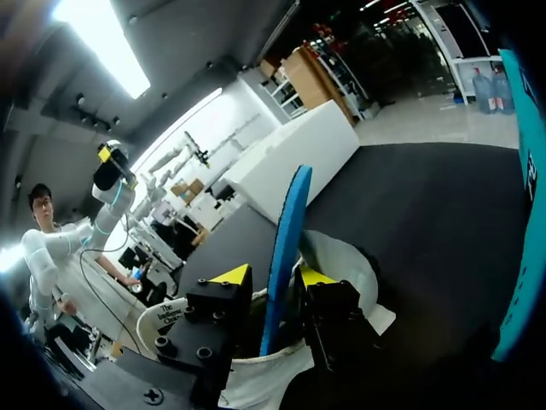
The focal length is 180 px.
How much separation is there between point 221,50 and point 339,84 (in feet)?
10.407

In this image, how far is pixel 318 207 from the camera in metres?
0.358

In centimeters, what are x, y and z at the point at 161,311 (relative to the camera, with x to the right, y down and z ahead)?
(-8.8, 8.6, 10.2)

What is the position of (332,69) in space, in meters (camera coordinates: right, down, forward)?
(1.021, -2.324, 2.453)

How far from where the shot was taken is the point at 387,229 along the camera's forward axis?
206mm

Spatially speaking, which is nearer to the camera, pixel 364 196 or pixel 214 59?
pixel 364 196

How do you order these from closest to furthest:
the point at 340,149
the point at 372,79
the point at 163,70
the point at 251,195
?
1. the point at 251,195
2. the point at 340,149
3. the point at 163,70
4. the point at 372,79

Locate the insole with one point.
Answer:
(285, 223)

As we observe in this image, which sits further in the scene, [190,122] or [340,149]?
[190,122]

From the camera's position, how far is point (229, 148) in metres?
4.159

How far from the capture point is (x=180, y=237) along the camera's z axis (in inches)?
147.31

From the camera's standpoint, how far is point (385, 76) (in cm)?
284.9

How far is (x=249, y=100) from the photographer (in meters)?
4.450

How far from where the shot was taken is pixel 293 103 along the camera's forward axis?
4462 millimetres

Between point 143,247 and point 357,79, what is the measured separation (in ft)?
14.105

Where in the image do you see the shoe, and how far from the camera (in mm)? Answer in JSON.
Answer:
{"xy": [340, 265], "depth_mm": 120}

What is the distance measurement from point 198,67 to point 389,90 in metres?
4.709

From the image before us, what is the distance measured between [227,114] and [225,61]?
5.493 ft

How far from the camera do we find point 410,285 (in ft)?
0.429
